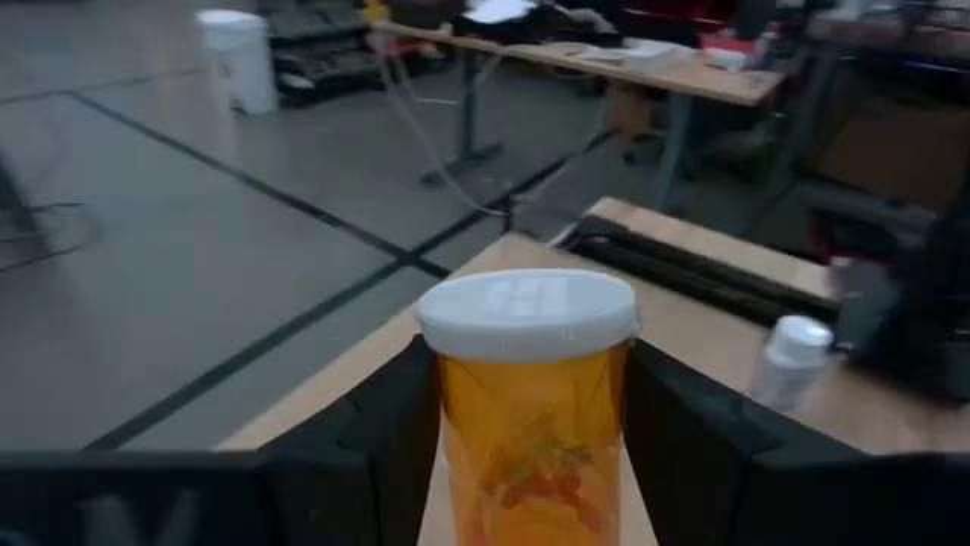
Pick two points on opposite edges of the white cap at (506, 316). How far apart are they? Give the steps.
Physical size ≈ 4.0 cm
Edge pixels: (420, 321), (637, 309)
Size in the image = √((637 − 420)² + (321 − 309)²) = 217 px
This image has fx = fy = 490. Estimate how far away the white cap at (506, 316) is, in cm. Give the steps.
Depth = focal length × physical size / size in the image = 490 × 4.0 / 217 = 9.0 cm
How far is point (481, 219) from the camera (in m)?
2.31
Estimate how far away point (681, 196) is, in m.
2.52
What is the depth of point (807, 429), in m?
0.07
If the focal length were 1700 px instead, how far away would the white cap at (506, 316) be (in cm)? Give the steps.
Depth = focal length × physical size / size in the image = 1700 × 4.0 / 217 = 31.3 cm
